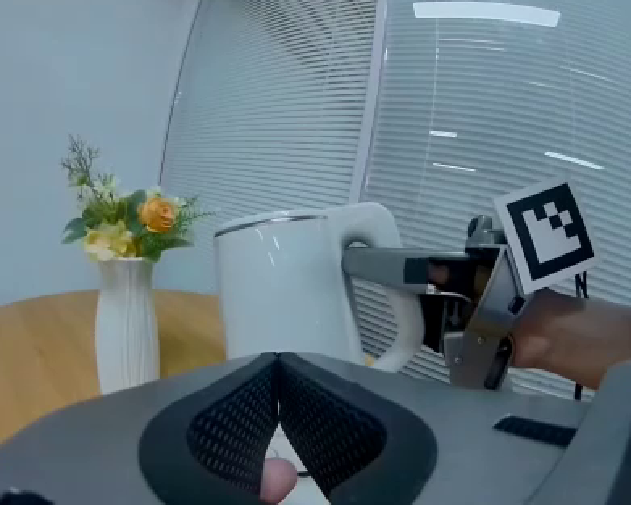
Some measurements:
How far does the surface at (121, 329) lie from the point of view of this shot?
23.2 cm
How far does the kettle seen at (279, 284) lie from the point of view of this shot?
18.5 cm
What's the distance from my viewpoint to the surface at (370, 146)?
65.4 cm
